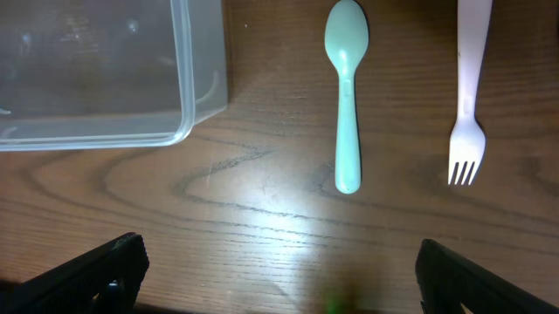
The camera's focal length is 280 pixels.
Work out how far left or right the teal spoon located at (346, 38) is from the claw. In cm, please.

5.2 cm right.

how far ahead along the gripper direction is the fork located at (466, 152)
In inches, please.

5.3 in.

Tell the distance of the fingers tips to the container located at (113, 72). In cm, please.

26.2 cm.

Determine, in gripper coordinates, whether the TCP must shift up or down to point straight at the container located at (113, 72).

Up.

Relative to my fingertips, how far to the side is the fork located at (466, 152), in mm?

151 mm right.

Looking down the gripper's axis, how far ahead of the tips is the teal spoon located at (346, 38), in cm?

16.4 cm.

